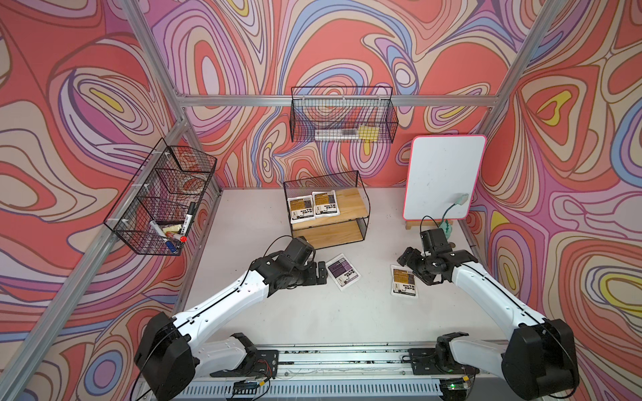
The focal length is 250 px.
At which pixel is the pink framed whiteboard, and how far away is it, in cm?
(437, 175), 96.3 cm
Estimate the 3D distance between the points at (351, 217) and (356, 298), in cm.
29.5
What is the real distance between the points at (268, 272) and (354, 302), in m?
0.449
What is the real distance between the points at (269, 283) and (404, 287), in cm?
55.7
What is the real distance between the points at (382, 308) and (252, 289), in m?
0.529
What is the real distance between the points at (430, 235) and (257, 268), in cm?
47.3
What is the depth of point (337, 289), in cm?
90.4
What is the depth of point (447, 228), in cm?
95.7
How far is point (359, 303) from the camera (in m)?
0.875
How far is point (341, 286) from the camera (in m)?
0.902
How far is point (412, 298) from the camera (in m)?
0.877
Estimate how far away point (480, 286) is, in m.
0.518
